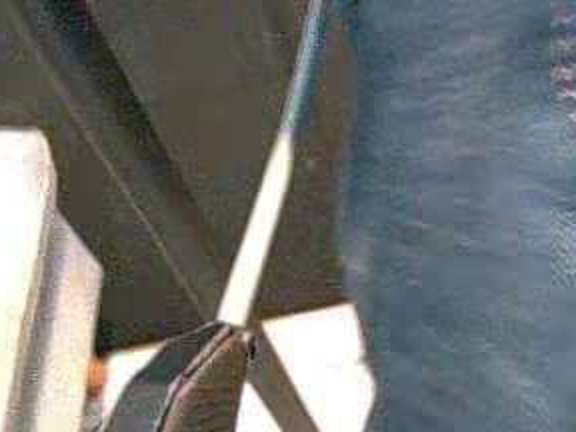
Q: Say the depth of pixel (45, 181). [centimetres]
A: The camera is 90.9 centimetres from pixel (45, 181).
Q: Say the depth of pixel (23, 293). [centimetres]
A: The camera is 81.2 centimetres from pixel (23, 293).
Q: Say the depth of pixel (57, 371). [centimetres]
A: The camera is 86.5 centimetres from pixel (57, 371).
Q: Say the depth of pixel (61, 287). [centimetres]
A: The camera is 90.0 centimetres from pixel (61, 287).
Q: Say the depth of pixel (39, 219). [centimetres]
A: The camera is 87.2 centimetres from pixel (39, 219).
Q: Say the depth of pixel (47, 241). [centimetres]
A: The camera is 87.8 centimetres from pixel (47, 241).
